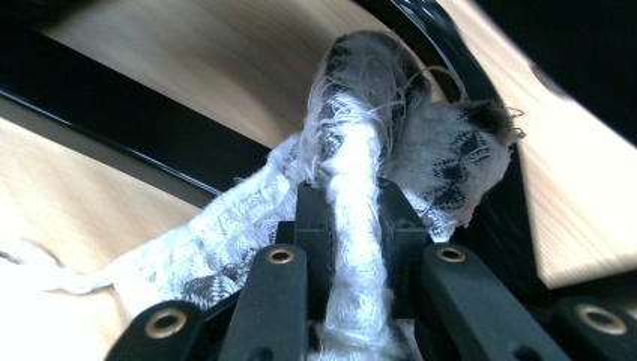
Operator: Which would the camera see as farther away: the spot at (544, 121) or the spot at (105, 77)?
Robot: My answer is the spot at (544, 121).
Operator: How far from the camera would you say the spot at (129, 259) is in m?
Robot: Looks like 0.081 m.
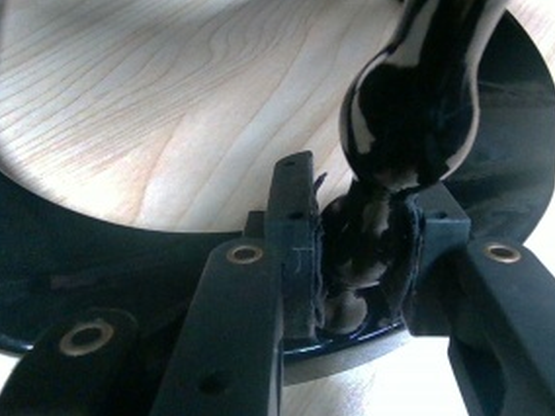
Operator: Which would the camera see as farther away: the spot at (192, 311) or the spot at (401, 372)?
Robot: My answer is the spot at (401, 372).
Operator: How far from the camera would you say the spot at (530, 108) is in m?
Robot: Looks like 0.173 m.
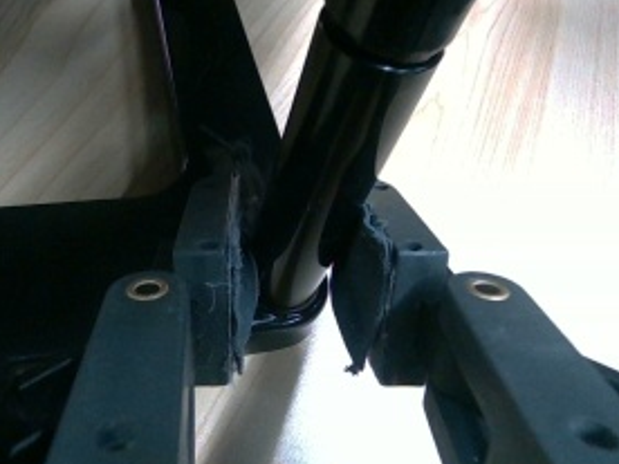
Operator: Which would the camera see as farther away: the spot at (317, 99) or the spot at (501, 227)?
Robot: My answer is the spot at (501, 227).
Operator: How far from the camera would you say the spot at (514, 133) is in m?
Robot: Looks like 0.185 m.
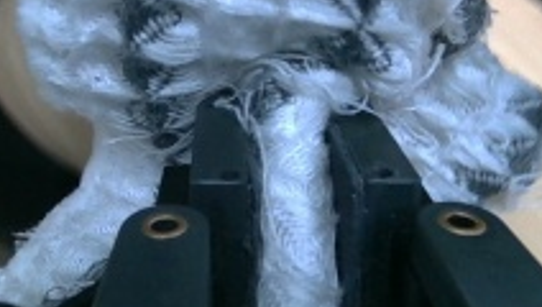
Operator: Which would the camera see as farther away: the spot at (540, 241) or the spot at (269, 290)?
Robot: My answer is the spot at (540, 241).
Operator: How far from the camera would you say the spot at (285, 62) is in m?
Robot: Looks like 0.092 m.
